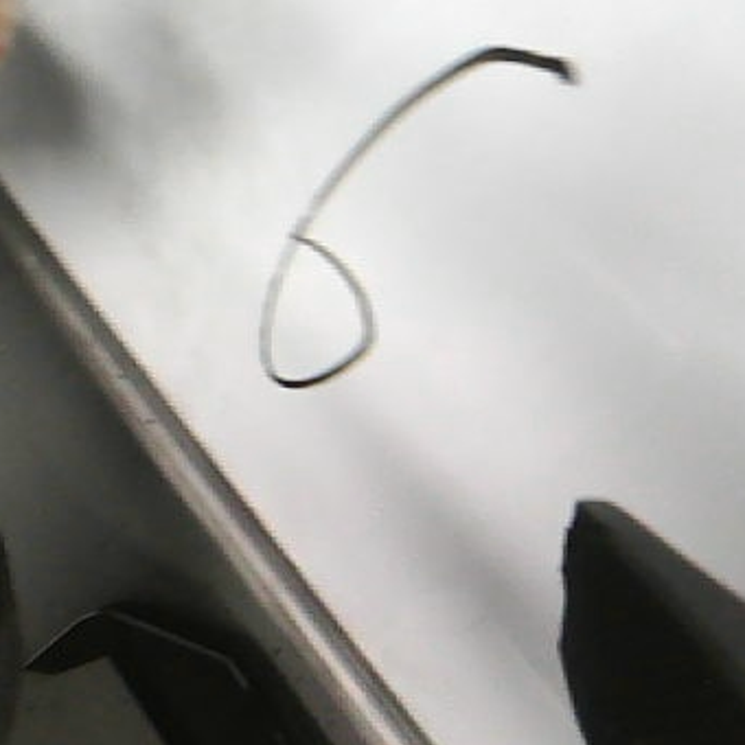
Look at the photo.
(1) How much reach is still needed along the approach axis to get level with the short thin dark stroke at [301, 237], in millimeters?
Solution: Approx. 161 millimeters.
